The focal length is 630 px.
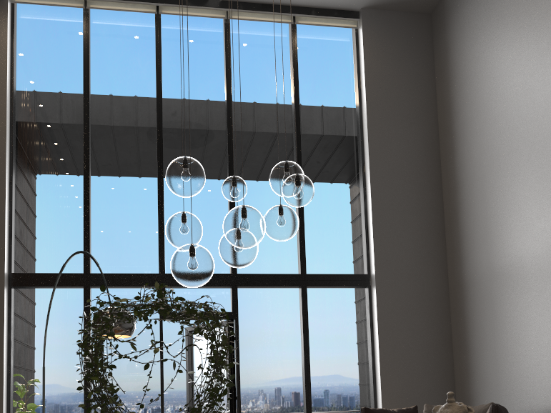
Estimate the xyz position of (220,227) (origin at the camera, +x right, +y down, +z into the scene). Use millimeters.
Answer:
(-673, 259, 7760)

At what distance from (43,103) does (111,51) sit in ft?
3.51

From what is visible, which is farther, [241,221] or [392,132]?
[392,132]

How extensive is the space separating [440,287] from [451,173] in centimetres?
141

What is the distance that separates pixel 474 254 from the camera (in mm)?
7240

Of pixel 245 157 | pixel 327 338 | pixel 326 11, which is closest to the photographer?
pixel 327 338

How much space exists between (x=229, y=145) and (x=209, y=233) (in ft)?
3.67

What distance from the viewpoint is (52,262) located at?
726cm

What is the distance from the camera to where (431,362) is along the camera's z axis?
745 cm

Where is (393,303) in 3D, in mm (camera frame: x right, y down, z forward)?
(1444, 1169, 7592)

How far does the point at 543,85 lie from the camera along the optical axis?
624cm

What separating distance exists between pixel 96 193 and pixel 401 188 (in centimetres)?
373

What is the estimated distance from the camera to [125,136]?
25.9 feet

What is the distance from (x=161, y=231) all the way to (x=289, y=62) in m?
2.82

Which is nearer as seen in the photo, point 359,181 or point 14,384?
point 14,384

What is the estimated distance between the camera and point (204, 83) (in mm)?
8295

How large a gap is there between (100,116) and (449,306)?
15.9 ft

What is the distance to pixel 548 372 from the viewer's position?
5.68 metres

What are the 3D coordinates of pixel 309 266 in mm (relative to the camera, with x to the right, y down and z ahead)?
(420, 737, 7821)

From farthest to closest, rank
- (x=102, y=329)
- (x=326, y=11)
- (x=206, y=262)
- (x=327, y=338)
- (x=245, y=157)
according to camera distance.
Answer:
1. (x=326, y=11)
2. (x=245, y=157)
3. (x=327, y=338)
4. (x=206, y=262)
5. (x=102, y=329)

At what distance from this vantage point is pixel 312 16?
865 cm

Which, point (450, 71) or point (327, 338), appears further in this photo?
point (450, 71)

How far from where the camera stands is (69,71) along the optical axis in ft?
26.3
